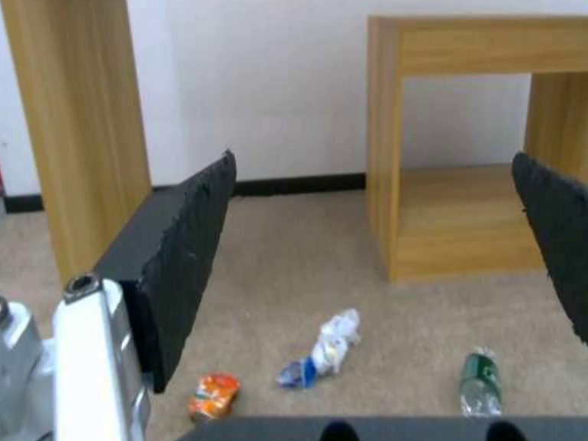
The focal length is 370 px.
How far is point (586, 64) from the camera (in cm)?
82.3
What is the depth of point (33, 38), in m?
0.568
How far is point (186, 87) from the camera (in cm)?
120.5
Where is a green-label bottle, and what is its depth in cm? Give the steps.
Location: (480, 382)
Opposite edges: (459, 383), (498, 382)
Size in the image = √((498 − 459)² + (383 − 382)²) = 39 px
Physical size ≈ 6.5 cm
Depth = focal length × physical size / size in the image = 370 × 6.5 / 39 = 61.7 cm
